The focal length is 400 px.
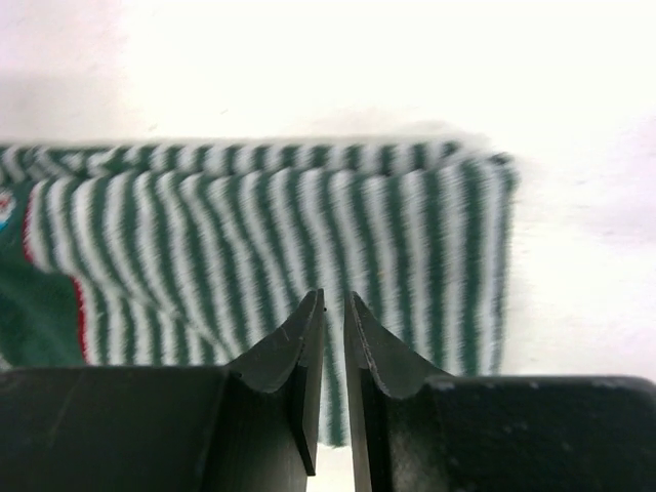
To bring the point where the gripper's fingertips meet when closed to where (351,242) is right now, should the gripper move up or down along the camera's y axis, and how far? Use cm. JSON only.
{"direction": "up", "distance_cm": 2.3}

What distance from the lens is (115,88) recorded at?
0.22 metres

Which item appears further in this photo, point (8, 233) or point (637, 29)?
point (8, 233)

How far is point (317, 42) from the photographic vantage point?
19.5 centimetres

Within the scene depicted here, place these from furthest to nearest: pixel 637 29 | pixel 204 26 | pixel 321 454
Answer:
pixel 321 454
pixel 204 26
pixel 637 29

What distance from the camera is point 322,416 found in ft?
0.80

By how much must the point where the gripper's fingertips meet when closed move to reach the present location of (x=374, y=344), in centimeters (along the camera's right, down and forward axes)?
(1.0, 0.3, -5.6)

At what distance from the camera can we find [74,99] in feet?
0.74

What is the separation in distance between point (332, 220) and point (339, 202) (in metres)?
0.01

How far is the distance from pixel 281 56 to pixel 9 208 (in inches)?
6.79

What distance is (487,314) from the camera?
188mm

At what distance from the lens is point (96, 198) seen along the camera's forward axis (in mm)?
215

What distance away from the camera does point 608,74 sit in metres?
0.18

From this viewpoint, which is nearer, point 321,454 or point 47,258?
point 47,258

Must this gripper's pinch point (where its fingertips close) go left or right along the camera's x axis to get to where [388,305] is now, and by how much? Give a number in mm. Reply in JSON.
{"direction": "right", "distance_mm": 28}

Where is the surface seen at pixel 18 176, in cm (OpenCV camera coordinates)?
(-18.6, -4.4, 23.3)

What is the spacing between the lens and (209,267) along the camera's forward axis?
21.6cm

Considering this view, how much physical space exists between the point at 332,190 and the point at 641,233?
15.9 cm

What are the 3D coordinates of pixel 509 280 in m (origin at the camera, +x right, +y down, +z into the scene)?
(0.096, 0.015, 0.222)

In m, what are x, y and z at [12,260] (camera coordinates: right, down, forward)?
(-0.183, 0.005, 0.226)

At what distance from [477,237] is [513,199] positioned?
5.1cm

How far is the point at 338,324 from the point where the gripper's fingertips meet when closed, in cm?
6.8

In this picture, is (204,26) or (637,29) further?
(204,26)

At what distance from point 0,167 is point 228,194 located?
149mm

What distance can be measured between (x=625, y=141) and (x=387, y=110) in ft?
0.37

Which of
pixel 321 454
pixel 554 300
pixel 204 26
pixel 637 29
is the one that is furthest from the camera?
pixel 321 454

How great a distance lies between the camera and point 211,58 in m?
0.21
